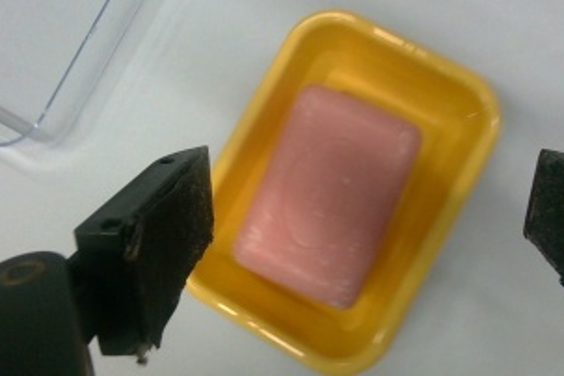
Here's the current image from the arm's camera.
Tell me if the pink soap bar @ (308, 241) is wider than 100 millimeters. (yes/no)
No.

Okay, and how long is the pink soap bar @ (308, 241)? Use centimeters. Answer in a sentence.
Based on the photo, the length of the pink soap bar @ (308, 241) is estimated at 7.4 centimeters.

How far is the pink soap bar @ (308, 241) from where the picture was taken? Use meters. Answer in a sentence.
From the viewpoint of this photo, the pink soap bar @ (308, 241) is 0.148 meters away.

